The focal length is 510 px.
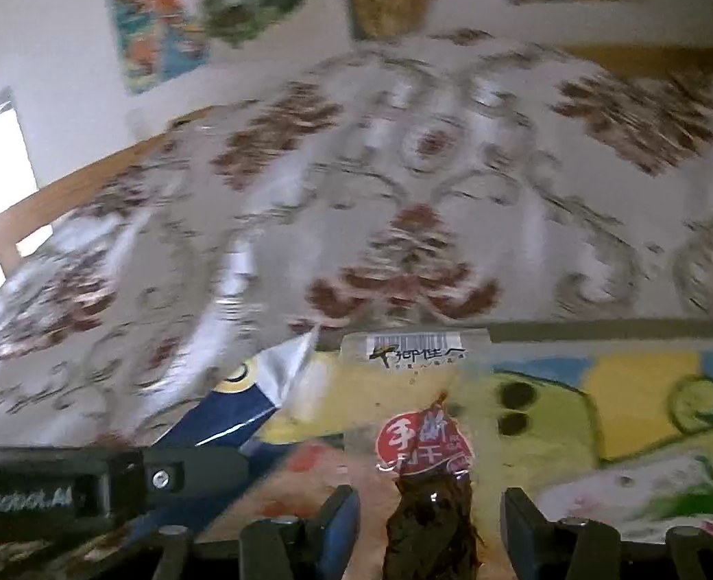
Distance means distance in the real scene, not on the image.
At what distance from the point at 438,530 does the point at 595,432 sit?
0.168 m

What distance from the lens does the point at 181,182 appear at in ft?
1.941

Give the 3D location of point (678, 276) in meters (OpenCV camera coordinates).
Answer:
(0.232, -0.018, 0.322)

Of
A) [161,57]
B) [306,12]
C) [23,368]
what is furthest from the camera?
[161,57]

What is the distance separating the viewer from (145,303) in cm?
47.5

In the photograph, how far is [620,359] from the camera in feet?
0.914

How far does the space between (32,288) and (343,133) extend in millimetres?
402

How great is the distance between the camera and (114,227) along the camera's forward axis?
65.7cm

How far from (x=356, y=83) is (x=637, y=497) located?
1.709 ft

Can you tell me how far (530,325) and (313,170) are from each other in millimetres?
283

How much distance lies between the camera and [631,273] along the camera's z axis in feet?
1.109

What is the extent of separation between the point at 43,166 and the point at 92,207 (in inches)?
33.62

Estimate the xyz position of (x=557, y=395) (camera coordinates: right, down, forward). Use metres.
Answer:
(0.117, 0.060, 0.280)

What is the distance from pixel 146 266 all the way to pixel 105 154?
2.900ft

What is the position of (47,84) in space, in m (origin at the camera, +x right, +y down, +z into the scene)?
(-0.866, -0.601, 1.155)

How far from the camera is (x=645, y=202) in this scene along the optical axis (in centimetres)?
36.6

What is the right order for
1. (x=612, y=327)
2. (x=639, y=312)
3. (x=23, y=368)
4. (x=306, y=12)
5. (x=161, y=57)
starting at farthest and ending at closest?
(x=161, y=57) > (x=306, y=12) > (x=23, y=368) > (x=639, y=312) > (x=612, y=327)

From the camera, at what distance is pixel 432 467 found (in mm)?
135

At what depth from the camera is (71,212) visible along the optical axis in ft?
2.392

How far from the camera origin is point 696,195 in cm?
35.3

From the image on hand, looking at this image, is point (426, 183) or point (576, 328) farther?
point (426, 183)

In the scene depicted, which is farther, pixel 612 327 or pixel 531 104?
pixel 531 104

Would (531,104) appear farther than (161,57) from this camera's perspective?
No
